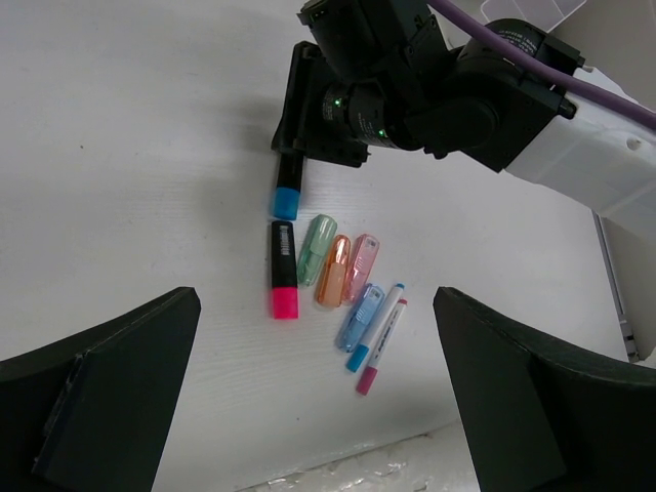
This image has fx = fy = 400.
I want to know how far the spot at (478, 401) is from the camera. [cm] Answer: Roughly 10.8cm.
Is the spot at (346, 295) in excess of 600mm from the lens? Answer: no
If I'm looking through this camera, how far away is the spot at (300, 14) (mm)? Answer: Approximately 258mm.
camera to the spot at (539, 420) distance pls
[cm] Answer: Approximately 7.6cm.
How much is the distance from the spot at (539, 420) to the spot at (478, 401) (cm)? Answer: About 3.4cm, straight-line.
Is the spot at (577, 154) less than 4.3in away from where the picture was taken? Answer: no
